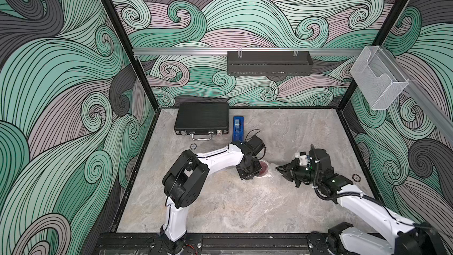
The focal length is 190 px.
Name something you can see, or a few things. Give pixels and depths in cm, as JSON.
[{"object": "black carrying case", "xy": [214, 120], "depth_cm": 110.1}]
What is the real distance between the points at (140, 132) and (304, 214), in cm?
94.6
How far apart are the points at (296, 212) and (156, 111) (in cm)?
100.8
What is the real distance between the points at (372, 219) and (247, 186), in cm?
52.0
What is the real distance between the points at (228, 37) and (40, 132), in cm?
78.6
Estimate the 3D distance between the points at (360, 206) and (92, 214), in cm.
92.2
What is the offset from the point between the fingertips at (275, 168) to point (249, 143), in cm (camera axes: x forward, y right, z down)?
-5.2, -11.2, -11.0
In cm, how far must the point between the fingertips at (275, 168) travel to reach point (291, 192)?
17.2
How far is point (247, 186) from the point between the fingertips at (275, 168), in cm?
18.5
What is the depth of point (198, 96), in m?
1.236
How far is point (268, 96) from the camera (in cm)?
122.7
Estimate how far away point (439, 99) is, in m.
0.663
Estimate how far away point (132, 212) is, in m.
0.835
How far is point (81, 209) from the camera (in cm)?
69.1
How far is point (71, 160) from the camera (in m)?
0.651
